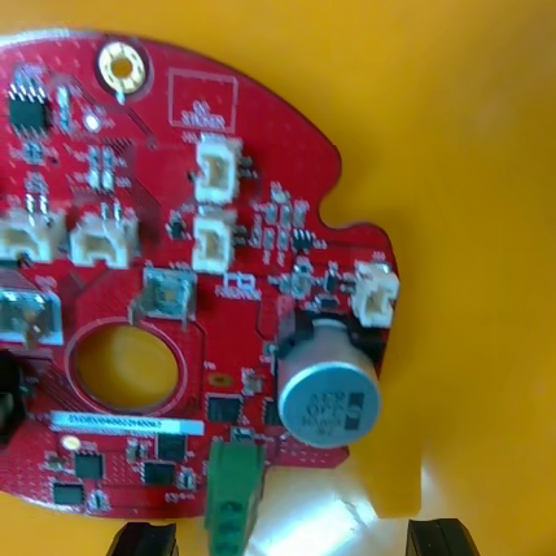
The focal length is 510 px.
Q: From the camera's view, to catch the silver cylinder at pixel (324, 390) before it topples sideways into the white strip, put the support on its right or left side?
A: left
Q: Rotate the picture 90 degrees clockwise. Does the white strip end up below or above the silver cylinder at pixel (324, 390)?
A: above
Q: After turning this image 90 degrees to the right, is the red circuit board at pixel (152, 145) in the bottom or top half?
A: top
